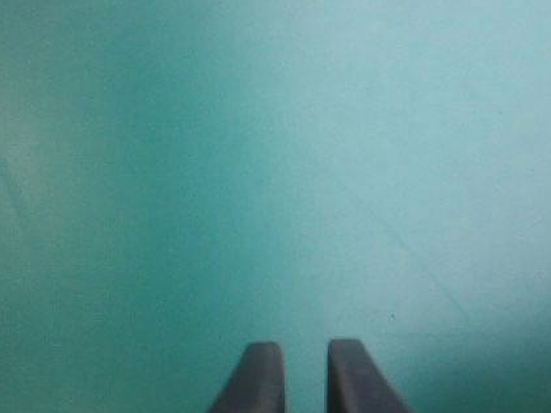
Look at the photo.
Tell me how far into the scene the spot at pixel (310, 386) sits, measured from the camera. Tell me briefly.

Approximately 0.376 m.

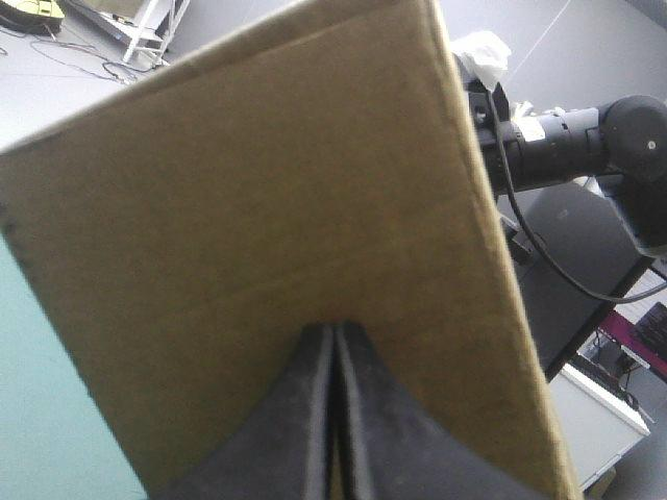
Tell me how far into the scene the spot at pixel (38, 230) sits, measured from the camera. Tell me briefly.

Approximately 0.116 m.

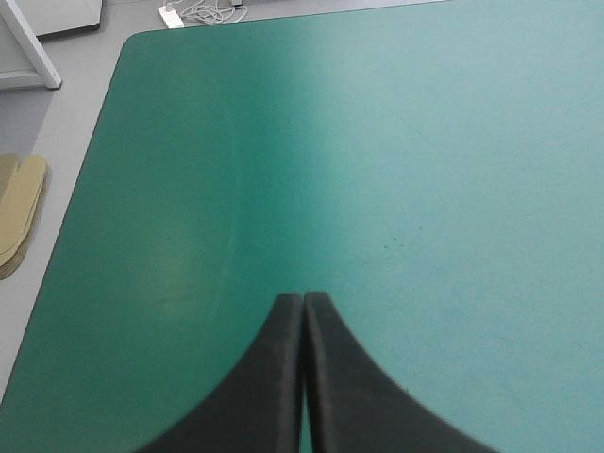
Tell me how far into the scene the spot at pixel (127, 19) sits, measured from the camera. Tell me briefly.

Approximately 2.162 m.

